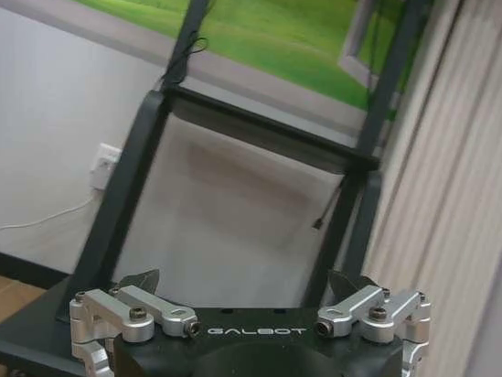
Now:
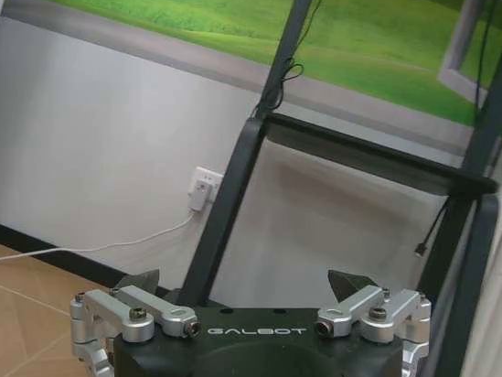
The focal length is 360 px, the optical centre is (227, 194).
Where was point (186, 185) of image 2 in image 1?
[87, 162]
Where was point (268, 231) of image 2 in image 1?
[175, 210]
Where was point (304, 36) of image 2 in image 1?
[209, 10]
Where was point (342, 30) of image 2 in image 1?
[250, 8]
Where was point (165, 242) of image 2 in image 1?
[64, 225]
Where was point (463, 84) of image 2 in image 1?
[358, 70]
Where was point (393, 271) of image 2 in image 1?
[296, 247]
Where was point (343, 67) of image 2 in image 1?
[250, 46]
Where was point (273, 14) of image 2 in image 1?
out of view
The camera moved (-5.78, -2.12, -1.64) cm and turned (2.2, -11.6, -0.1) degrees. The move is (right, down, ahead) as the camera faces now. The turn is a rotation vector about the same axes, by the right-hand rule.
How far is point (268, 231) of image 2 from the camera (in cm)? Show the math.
Same point in image 1: (175, 210)
Lens distortion: small
Without the rotation = (175, 210) rotated by (-2.2, 11.6, 0.1) degrees = (248, 224)
Parallax in x = 248 − 268 = -20 px
Pixels from centre = 248 − 227 = 21 px
Depth = (focal length × move right − pixels from centre × move ahead) ÷ parallax = (360 × (-5.78) − 21 × (-1.64)) ÷ (-20) = (-2080.8 − (-34.44)) ÷ (-20) = -2046.36 ÷ (-20) = 102.3 cm
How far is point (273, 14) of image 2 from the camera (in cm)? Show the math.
Same point in image 1: out of view, so can't triangulate
Depth ≈ 102.8 cm
